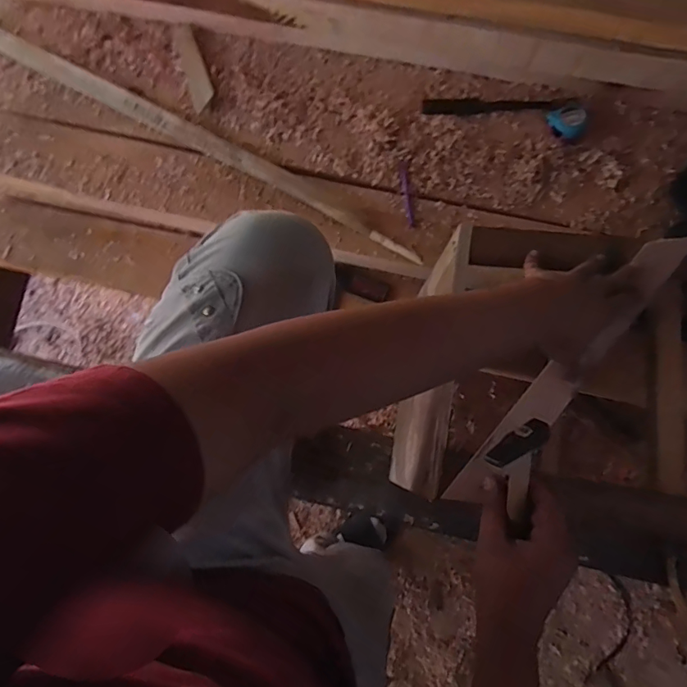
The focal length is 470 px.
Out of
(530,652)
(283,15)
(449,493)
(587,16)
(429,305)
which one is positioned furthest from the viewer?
(283,15)

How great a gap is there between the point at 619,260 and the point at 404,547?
1.024 m

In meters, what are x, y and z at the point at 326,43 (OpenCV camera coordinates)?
(-0.031, -0.549, 0.858)

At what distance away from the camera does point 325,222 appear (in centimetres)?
83.3

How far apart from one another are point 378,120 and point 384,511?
0.696m

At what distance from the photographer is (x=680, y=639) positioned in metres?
1.187

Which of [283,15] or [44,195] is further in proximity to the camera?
[44,195]

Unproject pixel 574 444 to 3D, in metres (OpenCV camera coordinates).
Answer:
(0.560, 0.246, 1.139)

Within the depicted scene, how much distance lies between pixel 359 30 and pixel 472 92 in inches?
9.19

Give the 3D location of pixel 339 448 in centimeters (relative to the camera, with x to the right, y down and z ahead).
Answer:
(-0.6, 18.1, 81.5)

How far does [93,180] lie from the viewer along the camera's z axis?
0.867m

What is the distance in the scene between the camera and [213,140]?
870 mm

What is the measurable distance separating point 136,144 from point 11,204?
0.925 feet

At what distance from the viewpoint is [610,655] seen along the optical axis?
47.34 inches

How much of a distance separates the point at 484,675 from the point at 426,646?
0.992 m

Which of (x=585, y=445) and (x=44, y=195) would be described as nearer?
(x=44, y=195)

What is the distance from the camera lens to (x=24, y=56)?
941 millimetres

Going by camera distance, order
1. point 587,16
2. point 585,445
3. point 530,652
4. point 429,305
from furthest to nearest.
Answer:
point 585,445 → point 587,16 → point 530,652 → point 429,305

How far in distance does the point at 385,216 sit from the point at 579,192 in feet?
1.129

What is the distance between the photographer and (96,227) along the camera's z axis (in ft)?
3.021

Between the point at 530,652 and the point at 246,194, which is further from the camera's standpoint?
the point at 246,194

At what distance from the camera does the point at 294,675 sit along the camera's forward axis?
31.0 cm

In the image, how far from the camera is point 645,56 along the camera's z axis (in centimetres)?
74.8
